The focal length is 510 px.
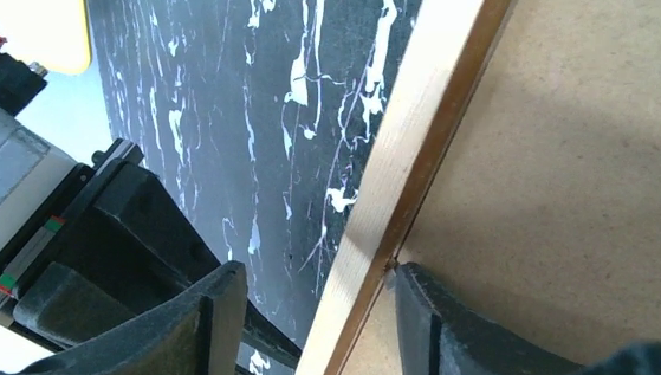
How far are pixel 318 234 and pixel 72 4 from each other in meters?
0.353

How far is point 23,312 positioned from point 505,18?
164 millimetres

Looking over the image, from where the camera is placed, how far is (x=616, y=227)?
0.310ft

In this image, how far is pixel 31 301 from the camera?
0.165 m

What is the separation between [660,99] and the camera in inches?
3.28

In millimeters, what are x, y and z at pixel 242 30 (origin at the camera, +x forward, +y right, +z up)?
(236, -39, 71)

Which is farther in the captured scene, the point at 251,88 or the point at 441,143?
the point at 251,88

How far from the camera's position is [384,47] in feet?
0.507

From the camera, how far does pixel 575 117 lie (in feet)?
0.317

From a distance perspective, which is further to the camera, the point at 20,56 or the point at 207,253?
the point at 20,56

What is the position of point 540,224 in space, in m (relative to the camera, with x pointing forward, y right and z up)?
(0.109, 0.045, -0.008)

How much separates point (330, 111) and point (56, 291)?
0.110 meters

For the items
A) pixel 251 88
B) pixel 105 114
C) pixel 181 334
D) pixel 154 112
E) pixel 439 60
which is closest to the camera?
pixel 181 334

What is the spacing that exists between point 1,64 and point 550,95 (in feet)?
0.469

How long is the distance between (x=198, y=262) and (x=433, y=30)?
140 millimetres

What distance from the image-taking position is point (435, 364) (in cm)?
8.6

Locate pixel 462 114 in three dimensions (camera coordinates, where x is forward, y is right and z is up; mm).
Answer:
(119, 31, 17)

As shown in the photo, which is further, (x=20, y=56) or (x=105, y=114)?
(x=105, y=114)

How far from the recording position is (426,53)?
4.49 inches

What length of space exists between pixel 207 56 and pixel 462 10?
8.04 inches

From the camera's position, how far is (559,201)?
10.3 cm

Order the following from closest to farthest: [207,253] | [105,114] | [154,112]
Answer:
1. [207,253]
2. [154,112]
3. [105,114]

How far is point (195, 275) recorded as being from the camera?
0.208 metres
